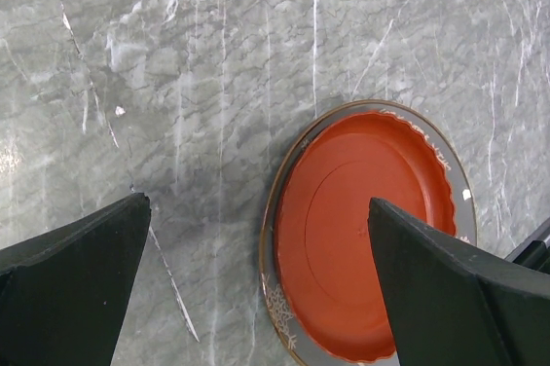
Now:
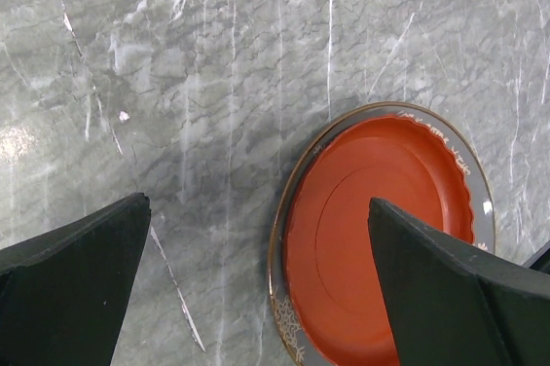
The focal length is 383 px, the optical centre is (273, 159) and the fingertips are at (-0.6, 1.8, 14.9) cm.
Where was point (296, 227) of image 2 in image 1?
[285, 219]
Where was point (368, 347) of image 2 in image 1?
[359, 335]
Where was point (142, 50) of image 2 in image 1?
[137, 48]
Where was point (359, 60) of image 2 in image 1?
[343, 62]
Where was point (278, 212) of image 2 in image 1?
[268, 205]
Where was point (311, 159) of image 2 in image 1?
[298, 153]
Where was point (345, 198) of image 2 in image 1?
[332, 191]
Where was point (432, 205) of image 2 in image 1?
[415, 199]
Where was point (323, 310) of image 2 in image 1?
[314, 298]
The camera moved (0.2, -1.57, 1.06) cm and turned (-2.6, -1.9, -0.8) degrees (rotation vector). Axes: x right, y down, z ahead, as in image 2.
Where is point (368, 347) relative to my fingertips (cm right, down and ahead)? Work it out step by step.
In image 1: (359, 335)
Lens distortion: small
With the camera's turn undone = (359, 335) rotated by (2.6, 1.9, 0.8) degrees = (368, 317)
Parallax in y = 317 - 347 = -30 px
Pixels from centre = 317 - 159 = 158 px
Depth = (focal length * move down - pixels from centre * move ahead) / parallax = (383 * (-1.57) - 158 * 1.06) / (-30) = (-601.31 - 167.48) / (-30) = -768.79 / (-30) = 25.6 cm
Right of the camera = (x - centre x) * depth / focal length = (368 - 273) * 25.6 / 383 = 6.3 cm
Down from the camera = (y - centre y) * depth / focal length = (347 - 159) * 25.6 / 383 = 12.6 cm
From the fingertips = (right, down, depth) - fingertips = (6.3, 12.6, 25.6) - (-0.6, 1.8, 14.9) = (6.9, 10.8, 10.7) cm
Would closing now pinch that exact spot? no
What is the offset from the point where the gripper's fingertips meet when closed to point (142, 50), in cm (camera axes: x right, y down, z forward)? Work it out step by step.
In image 1: (137, 48)
Lens distortion: small
With the camera's turn undone = (137, 48) rotated by (2.6, 1.9, 0.8) degrees = (151, 28)
Parallax in y = 28 - 50 = -22 px
Pixels from centre = 28 - 159 = -131 px
Depth = (focal length * move down - pixels from centre * move ahead) / parallax = (383 * (-1.57) - (-131) * 1.06) / (-22) = (-601.31 - (-138.86)) / (-22) = -462.45 / (-22) = 21.0 cm
Right of the camera = (x - centre x) * depth / focal length = (142 - 273) * 21.0 / 383 = -7.2 cm
Down from the camera = (y - centre y) * depth / focal length = (50 - 159) * 21.0 / 383 = -6.0 cm
From the fingertips = (right, down, depth) - fingertips = (-7.2, -6.0, 21.0) - (-0.6, 1.8, 14.9) = (-6.6, -7.8, 6.1) cm
Would closing now pinch that exact spot? no
